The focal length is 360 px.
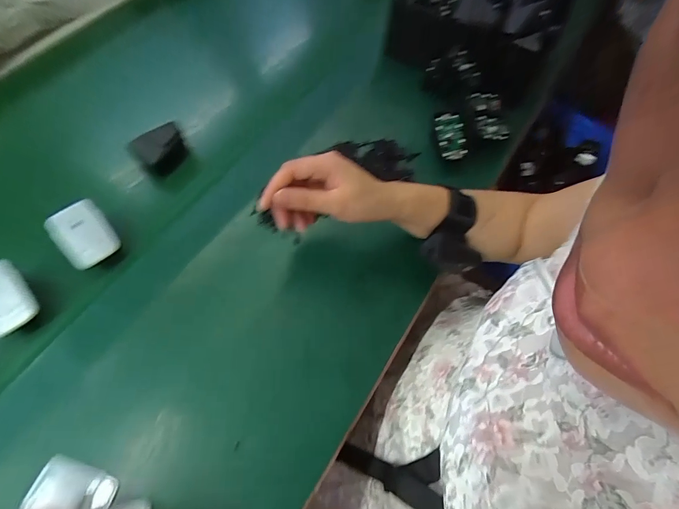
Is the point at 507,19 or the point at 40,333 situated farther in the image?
the point at 507,19

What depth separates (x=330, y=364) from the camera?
442 mm

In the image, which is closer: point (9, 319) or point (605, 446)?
point (605, 446)

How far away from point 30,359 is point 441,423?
0.409m

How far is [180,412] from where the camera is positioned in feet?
1.312

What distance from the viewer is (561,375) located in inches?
7.98

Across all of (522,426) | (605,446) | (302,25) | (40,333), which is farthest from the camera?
(302,25)

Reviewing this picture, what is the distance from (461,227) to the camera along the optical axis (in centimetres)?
38.0

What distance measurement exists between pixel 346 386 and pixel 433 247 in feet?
0.666

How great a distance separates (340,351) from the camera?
44.3cm

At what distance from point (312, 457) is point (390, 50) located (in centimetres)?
56.1

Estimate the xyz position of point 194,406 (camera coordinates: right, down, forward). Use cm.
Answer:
(-16.5, 17.4, 40.6)

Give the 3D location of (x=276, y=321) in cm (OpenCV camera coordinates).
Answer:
(-7.6, 8.2, 43.4)

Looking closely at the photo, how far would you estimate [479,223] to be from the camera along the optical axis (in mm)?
388

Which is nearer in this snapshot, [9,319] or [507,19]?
[9,319]

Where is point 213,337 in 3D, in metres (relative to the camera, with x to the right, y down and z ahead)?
(-0.149, 0.098, 0.420)

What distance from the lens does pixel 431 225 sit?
1.236 feet

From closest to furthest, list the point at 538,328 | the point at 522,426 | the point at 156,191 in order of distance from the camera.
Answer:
the point at 522,426 < the point at 538,328 < the point at 156,191

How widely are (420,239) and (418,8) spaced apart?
1.113ft

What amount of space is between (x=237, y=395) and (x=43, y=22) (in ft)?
1.996

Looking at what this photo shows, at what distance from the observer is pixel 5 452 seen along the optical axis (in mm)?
326

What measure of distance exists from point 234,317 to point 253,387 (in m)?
0.088

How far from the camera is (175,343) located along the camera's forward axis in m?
0.407
